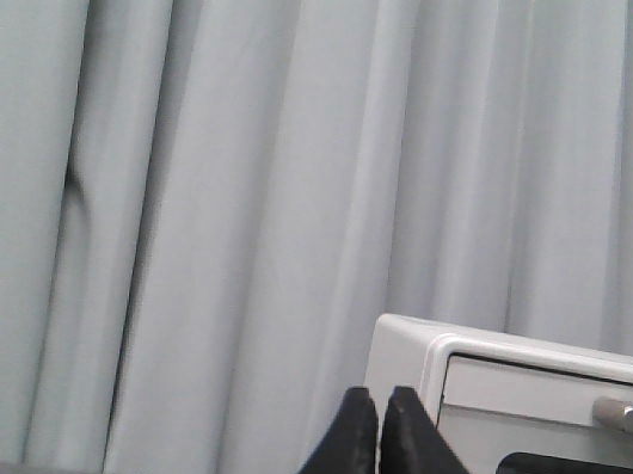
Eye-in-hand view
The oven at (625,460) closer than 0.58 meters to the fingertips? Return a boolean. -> true
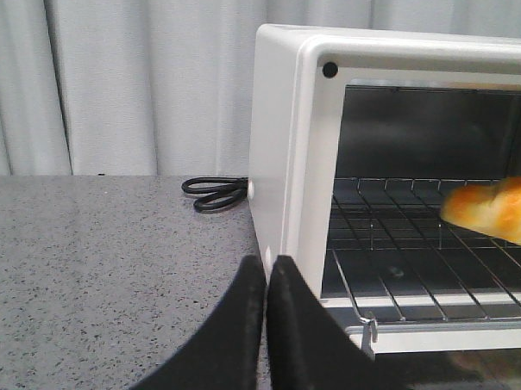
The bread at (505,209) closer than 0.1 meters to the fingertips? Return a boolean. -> false
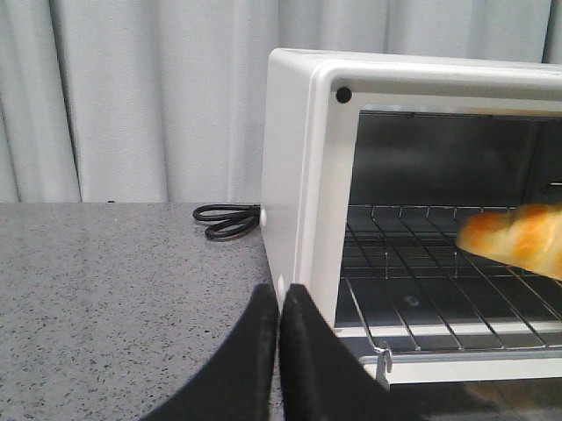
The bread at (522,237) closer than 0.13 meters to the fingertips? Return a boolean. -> false
